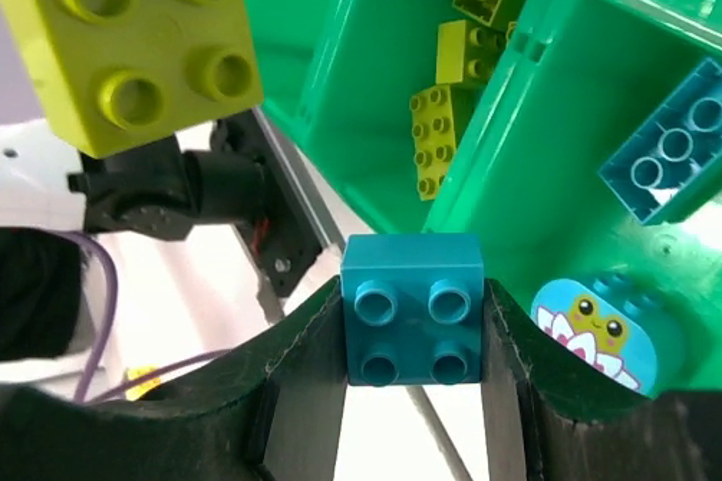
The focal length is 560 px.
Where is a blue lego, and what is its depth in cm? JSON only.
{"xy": [414, 287], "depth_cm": 12.7}
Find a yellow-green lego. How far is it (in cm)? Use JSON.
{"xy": [127, 15], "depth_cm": 8.1}
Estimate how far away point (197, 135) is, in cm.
60.3
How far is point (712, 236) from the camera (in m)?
0.234
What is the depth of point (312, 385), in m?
0.097
